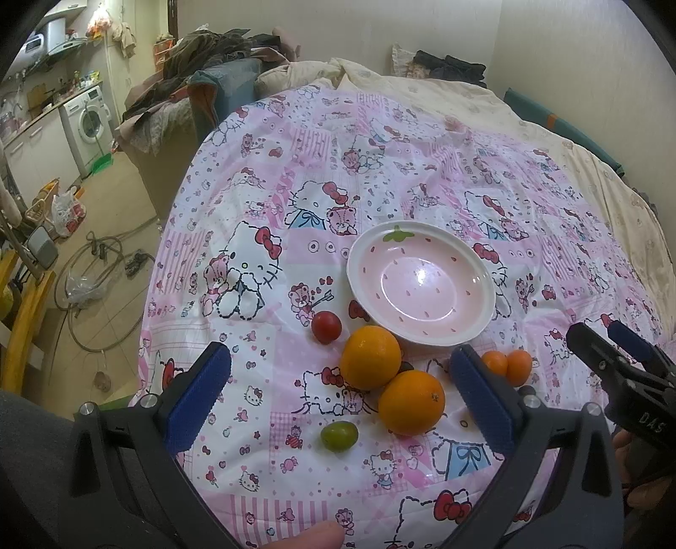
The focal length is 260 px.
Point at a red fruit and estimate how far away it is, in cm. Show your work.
Location: (327, 327)
Endpoints: (314, 315), (337, 338)
Apparent size = √((337 − 314)² + (338 − 315)²) = 33 px
Real size ≈ 3.3 cm
Distance from the camera = focal length × real size ÷ apparent size = 260 × 3.3 ÷ 33 = 26.0 cm
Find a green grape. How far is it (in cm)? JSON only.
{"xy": [339, 435], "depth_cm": 18.5}
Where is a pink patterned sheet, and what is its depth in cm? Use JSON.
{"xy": [275, 199], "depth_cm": 38.1}
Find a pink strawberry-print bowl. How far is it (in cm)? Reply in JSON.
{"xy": [418, 281], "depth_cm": 33.7}
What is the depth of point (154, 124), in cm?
51.8
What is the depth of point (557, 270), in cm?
34.9
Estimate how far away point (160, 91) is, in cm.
53.1
